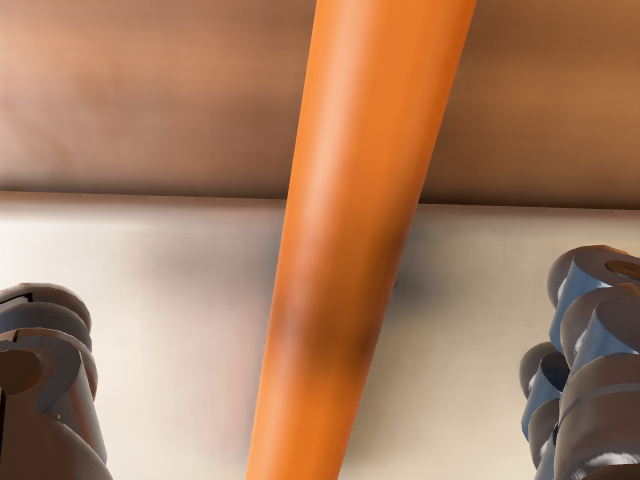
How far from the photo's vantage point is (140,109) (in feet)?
0.447

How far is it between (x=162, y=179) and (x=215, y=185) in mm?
19

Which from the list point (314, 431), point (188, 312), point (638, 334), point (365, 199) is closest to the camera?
point (638, 334)

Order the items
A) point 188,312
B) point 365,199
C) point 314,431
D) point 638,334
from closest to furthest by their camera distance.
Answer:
point 638,334, point 365,199, point 314,431, point 188,312

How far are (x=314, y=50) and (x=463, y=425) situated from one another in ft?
0.518

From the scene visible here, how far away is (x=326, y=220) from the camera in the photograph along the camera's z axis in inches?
3.74

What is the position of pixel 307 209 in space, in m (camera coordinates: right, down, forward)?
(-0.003, -0.007, 0.097)

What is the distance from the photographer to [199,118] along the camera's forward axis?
0.452 feet

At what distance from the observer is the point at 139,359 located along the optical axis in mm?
152

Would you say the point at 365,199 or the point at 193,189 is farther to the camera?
the point at 193,189

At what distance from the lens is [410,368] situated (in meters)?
0.157

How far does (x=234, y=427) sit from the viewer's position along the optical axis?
0.168 metres

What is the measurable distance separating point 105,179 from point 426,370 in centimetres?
14.0

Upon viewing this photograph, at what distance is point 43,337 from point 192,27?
0.099 meters

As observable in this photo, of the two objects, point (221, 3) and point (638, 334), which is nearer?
point (638, 334)

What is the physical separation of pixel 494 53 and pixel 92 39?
129mm

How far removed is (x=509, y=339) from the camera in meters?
0.152

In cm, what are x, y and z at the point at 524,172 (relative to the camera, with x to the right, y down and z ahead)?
(7.5, -2.5, 14.8)

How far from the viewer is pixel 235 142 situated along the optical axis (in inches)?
5.56

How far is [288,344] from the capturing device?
0.366 ft

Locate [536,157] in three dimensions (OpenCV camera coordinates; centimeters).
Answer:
(7.8, -3.0, 14.5)

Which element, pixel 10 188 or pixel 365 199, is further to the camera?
pixel 10 188

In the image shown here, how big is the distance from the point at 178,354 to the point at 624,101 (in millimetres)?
183
